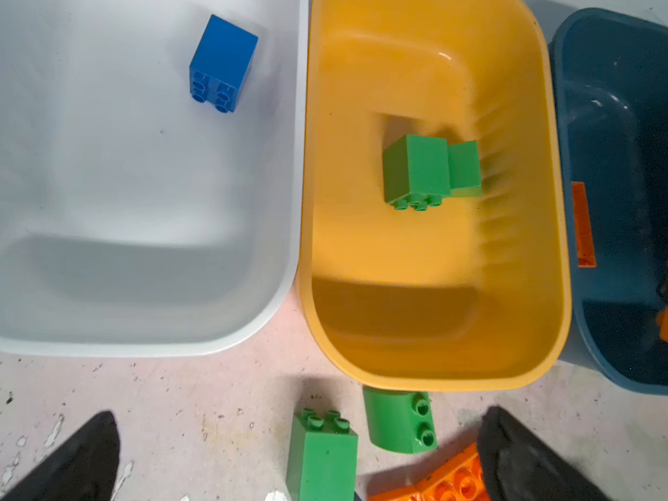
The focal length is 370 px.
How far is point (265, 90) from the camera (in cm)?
25.5
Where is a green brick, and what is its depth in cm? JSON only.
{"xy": [466, 180], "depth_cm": 24.9}
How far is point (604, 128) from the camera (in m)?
0.323
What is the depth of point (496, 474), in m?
0.083
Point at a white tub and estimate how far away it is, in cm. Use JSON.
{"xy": [108, 228], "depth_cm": 22.3}
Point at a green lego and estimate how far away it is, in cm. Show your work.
Location: (418, 155)
Opposite edges: (383, 174), (448, 171)
Span in pixels = √((448 - 383)² + (174 - 171)²) = 65 px
Real span ≈ 4.3 cm
Depth = focal length · real span / span in pixels = 370 · 4.3 / 65 = 24.5 cm
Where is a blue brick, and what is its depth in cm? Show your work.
Location: (225, 50)
Opposite edges: (195, 54), (245, 75)
Span in pixels = √((245 - 195)² + (75 - 54)²) = 54 px
Real span ≈ 3.2 cm
Depth = focal length · real span / span in pixels = 370 · 3.2 / 54 = 21.9 cm
